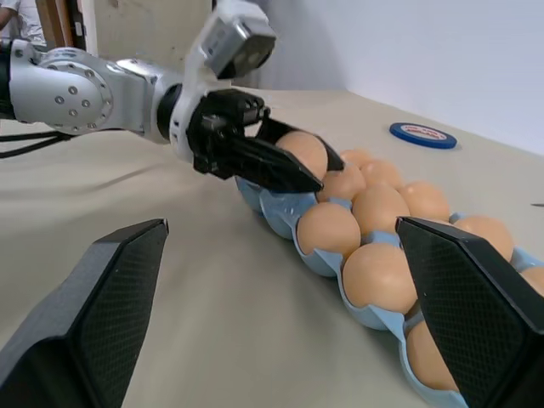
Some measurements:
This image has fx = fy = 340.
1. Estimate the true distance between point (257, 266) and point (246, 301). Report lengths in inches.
1.4 in
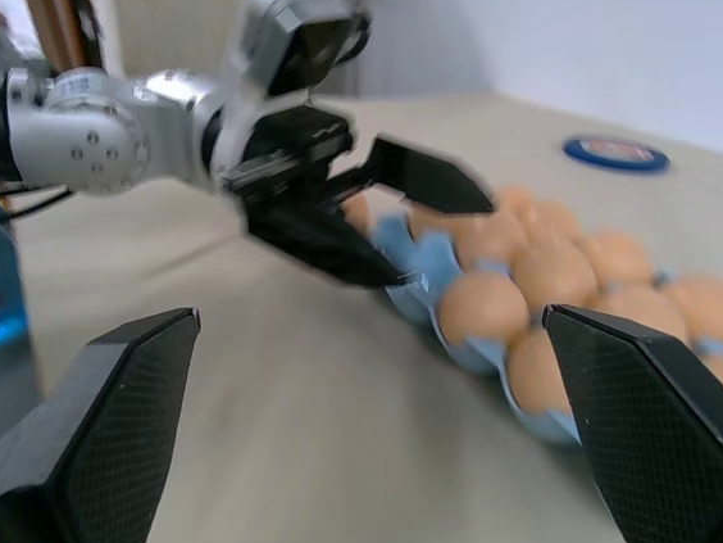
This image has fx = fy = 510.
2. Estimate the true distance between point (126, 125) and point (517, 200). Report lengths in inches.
9.6 in
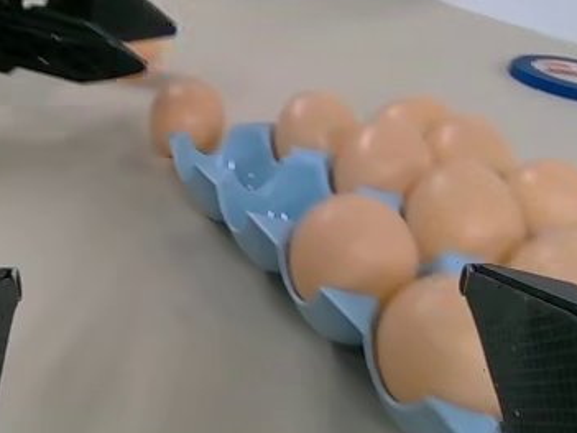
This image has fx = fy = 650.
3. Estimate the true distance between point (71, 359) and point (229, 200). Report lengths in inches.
3.7 in
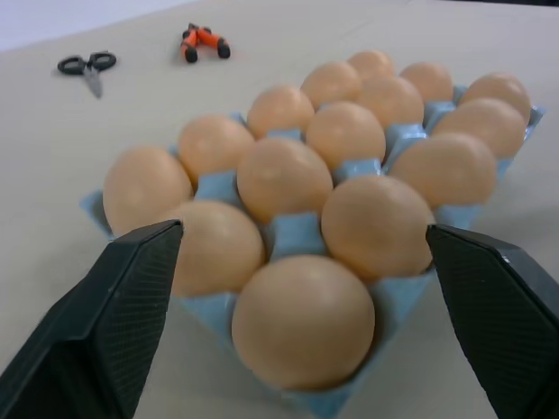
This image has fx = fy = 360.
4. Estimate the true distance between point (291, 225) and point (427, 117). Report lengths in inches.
5.1 in
